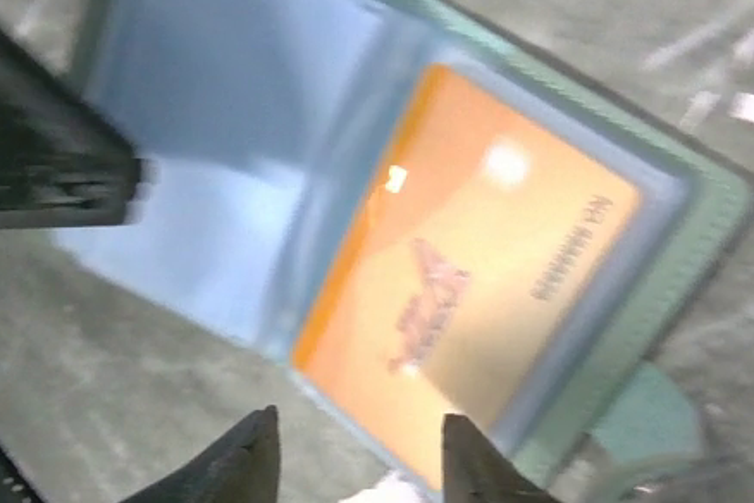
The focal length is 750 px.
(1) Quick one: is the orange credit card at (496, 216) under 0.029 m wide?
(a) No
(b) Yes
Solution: (a) No
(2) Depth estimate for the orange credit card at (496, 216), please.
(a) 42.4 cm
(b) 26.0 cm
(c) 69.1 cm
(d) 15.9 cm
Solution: (d) 15.9 cm
